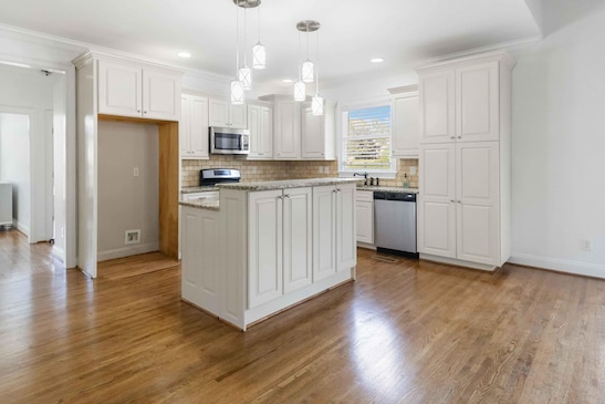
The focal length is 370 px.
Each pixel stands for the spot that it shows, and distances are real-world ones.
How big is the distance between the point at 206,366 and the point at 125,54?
159 inches

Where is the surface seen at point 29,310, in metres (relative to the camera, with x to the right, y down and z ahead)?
(-2.31, 0.92, 3.05)

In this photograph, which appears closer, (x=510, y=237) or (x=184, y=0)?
(x=184, y=0)

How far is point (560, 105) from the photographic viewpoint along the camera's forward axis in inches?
166

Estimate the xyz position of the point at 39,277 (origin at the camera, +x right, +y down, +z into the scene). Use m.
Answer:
(-2.91, 0.83, 3.98)

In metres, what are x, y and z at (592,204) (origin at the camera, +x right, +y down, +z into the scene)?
(3.13, 0.02, 4.12)

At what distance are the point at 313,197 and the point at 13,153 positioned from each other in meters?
6.98

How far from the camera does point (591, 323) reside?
2.95 metres

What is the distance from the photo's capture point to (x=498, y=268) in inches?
175

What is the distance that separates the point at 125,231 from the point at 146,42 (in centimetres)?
247

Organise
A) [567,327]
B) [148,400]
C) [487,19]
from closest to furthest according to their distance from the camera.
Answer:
[148,400] → [567,327] → [487,19]

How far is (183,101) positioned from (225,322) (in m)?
3.29

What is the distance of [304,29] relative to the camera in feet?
12.2

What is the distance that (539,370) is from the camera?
2.29 meters

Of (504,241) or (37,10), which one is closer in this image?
(37,10)

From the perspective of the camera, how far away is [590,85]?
13.3ft

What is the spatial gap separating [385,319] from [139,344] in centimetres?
184

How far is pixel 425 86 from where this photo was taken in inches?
182

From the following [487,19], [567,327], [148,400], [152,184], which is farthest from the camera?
[152,184]

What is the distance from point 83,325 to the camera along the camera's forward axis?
2.78m

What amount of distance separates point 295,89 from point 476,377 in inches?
96.7

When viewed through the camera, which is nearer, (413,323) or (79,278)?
(413,323)

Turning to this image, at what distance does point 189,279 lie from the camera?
10.6 feet
